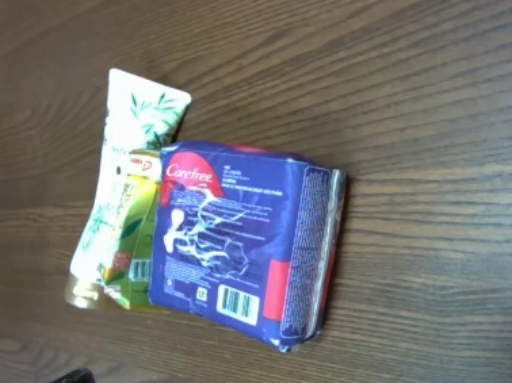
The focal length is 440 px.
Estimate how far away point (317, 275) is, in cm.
28.8
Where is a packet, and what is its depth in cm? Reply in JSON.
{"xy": [110, 278], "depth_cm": 34.2}
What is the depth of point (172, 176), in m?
0.313
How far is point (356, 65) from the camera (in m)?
0.307
